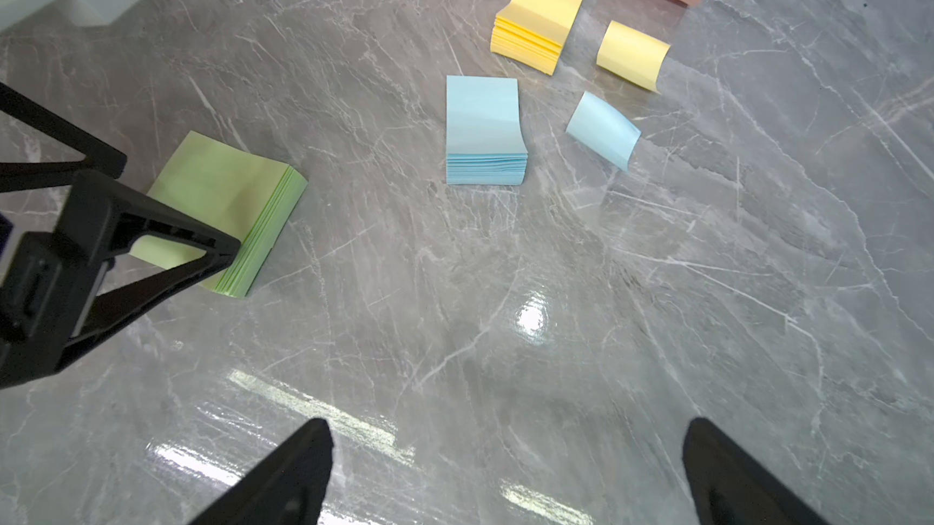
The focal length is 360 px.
The curled blue page at column 597, row 126 — depth?
=> approximately 27.0 cm
Depth-wise, the green page at column 214, row 182 or the curled yellow page at column 633, row 54: which comes first?
=> the green page
Let's figure out how wide the curled yellow page at column 633, row 54 is.
=> approximately 5.1 cm
how wide the curled blue page at column 597, row 126 is?
=> approximately 3.4 cm
